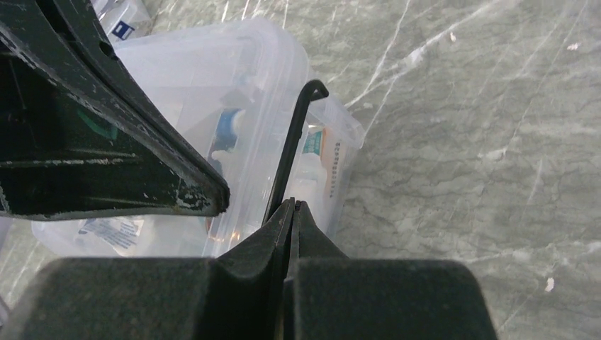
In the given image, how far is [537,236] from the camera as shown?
185 millimetres

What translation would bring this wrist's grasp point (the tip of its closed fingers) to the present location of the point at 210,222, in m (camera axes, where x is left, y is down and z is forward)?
(0.043, 0.009, 0.008)

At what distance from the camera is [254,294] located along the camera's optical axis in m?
0.047

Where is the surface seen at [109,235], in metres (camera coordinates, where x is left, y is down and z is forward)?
(0.129, 0.044, 0.200)

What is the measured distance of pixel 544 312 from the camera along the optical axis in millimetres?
174

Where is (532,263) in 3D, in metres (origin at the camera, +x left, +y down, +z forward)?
(-0.136, 0.057, 0.183)

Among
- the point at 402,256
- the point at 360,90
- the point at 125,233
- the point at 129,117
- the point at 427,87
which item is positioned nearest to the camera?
the point at 129,117

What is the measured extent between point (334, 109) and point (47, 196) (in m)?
0.159

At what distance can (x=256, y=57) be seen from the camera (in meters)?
0.155

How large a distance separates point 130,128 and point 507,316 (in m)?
0.224

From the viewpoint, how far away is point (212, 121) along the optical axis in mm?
162

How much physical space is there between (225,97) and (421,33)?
0.188 m

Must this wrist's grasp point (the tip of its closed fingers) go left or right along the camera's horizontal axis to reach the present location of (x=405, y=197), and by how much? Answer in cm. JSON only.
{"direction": "right", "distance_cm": 8.0}

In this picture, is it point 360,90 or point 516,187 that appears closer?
point 516,187

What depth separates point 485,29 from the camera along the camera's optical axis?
233 mm

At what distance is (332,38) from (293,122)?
0.639ft

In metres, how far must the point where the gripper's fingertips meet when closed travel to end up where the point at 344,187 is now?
0.115

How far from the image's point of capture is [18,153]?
0.116 meters

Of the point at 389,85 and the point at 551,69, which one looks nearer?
the point at 551,69

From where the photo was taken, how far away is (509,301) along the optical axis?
0.602 feet

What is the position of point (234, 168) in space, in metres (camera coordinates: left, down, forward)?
(0.035, 0.000, 0.149)

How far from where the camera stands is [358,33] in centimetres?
29.3

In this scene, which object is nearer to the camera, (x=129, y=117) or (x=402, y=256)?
(x=129, y=117)

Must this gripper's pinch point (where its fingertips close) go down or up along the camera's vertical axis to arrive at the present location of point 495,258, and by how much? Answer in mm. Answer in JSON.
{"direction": "down", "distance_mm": 38}

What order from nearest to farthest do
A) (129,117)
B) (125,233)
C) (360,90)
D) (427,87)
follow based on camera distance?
(129,117) < (125,233) < (427,87) < (360,90)

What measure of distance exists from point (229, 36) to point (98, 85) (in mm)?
83

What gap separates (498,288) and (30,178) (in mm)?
248
